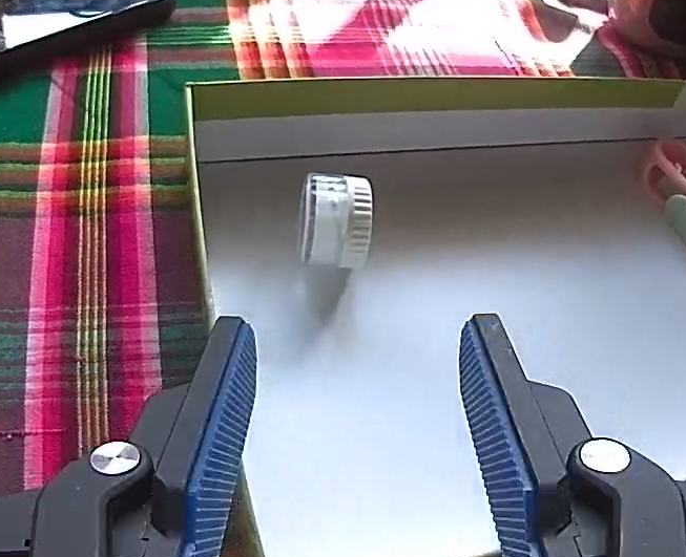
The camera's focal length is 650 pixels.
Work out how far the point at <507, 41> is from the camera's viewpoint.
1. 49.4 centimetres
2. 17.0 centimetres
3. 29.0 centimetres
3
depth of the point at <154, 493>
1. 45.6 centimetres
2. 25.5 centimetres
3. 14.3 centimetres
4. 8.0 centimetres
4
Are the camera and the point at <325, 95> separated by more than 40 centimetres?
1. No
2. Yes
1
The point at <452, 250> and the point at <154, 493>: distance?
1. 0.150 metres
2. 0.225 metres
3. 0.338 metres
1
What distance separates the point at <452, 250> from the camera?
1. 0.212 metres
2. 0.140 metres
1
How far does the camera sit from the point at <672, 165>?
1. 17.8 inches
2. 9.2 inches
2
